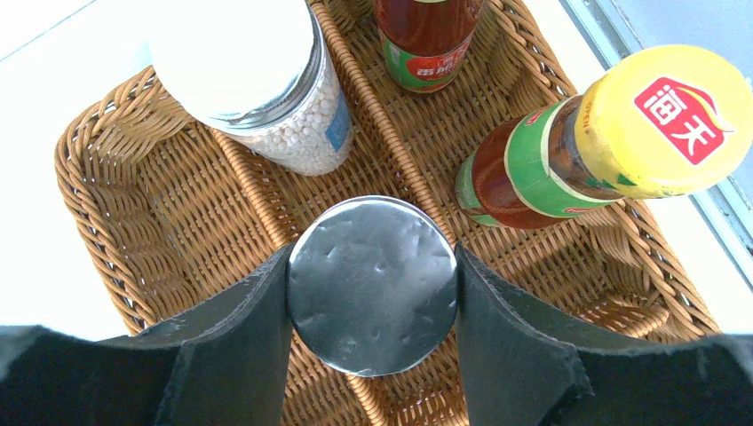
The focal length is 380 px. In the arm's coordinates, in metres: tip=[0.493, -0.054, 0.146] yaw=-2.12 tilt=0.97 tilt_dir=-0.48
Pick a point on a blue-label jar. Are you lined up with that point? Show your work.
Blue-label jar: at (373, 293)
Going straight down, the gripper lands at: (375, 256)
Error right in the picture ≈ 0.003 m
Error up in the picture ≈ -0.011 m
Picture right, in the arm's axes = (cos(yaw), sin(yaw)) = (cos(-2.12), sin(-2.12)) = (-0.522, -0.853)
Picture up, in the arm's axes = (-sin(yaw), cos(yaw)) = (0.853, -0.522)
Move = error right × picture right + error up × picture up = 0.003 × (-0.522, -0.853) + (-0.011) × (0.853, -0.522) = (-0.011, 0.003) m
Goal = tip + move = (0.493, -0.054) + (-0.011, 0.003) = (0.482, -0.051) m
Distance to move = √((-0.011)² + 0.003²) = 0.011 m
Lined up (within 0.02 m)? 0.011 < 0.02, so yes
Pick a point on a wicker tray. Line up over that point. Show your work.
Wicker tray: at (124, 204)
Going straight down, the gripper lands at: (375, 256)
Error right in the picture ≈ -0.181 m
Error up in the picture ≈ 0.029 m
Picture right, in the arm's axes = (cos(yaw), sin(yaw)) = (cos(-2.12), sin(-2.12)) = (-0.522, -0.853)
Picture up, in the arm's axes = (-sin(yaw), cos(yaw)) = (0.853, -0.522)
Move = error right × picture right + error up × picture up = -0.181 × (-0.522, -0.853) + 0.029 × (0.853, -0.522) = (0.119, 0.139) m
Goal = tip + move = (0.493, -0.054) + (0.119, 0.139) = (0.612, 0.085) m
Distance to move = √(0.119² + 0.139²) = 0.183 m
Lined up already (within 0.02 m)? 0.183 ≥ 0.02, so no
